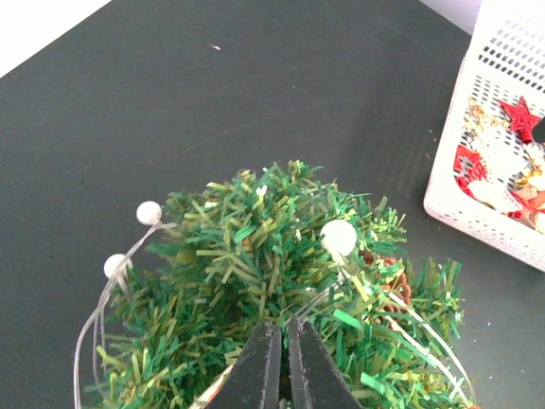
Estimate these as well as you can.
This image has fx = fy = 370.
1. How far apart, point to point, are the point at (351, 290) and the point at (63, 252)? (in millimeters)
Best guess: 320 millimeters.
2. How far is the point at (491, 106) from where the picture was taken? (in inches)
Approximately 20.8 inches.
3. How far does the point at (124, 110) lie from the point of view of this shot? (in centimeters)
Estimated at 42.8 centimeters.
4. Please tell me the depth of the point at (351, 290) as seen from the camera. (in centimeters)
That's 14.2 centimeters.
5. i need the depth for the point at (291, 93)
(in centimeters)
Looks like 48.0 centimeters.
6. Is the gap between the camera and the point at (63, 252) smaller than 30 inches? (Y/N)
Y
